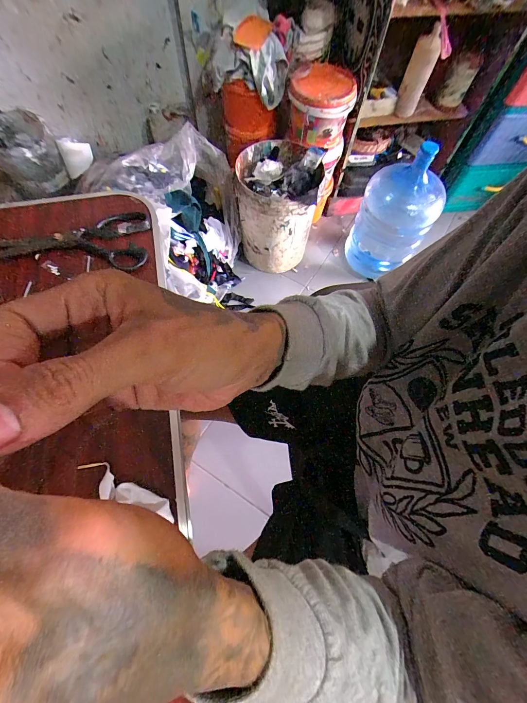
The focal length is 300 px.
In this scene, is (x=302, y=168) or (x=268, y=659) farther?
(x=302, y=168)

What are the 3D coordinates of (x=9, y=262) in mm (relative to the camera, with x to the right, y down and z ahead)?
(-362, -127, 433)

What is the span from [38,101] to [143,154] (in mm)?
623

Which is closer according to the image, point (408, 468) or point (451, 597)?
point (451, 597)

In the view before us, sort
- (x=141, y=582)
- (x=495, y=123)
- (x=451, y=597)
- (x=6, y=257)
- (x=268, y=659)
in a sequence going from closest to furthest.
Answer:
1. (x=141, y=582)
2. (x=268, y=659)
3. (x=451, y=597)
4. (x=6, y=257)
5. (x=495, y=123)

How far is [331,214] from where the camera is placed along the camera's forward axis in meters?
1.287

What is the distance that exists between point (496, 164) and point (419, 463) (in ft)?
4.111

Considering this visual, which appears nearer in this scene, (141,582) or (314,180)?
(141,582)

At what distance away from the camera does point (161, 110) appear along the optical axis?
1244mm

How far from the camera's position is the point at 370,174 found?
3.861 feet

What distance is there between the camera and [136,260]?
1.456ft

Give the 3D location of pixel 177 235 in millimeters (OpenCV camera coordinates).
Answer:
(-286, -386, 1007)

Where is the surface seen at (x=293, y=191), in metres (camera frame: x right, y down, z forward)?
(0.098, -0.516, 0.978)

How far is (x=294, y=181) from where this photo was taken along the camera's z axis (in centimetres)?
95.6

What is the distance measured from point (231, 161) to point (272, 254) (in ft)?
1.154

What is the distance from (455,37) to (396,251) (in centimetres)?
54.5

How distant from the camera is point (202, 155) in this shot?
100.2 cm

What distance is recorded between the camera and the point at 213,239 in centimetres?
110.0

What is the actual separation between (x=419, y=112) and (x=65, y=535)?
136.7 centimetres

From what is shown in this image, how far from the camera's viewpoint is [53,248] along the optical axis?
443 millimetres

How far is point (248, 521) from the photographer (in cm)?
92.8

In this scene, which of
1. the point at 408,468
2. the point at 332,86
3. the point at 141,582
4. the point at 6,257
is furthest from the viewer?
the point at 332,86

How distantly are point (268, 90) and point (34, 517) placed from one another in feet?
3.908
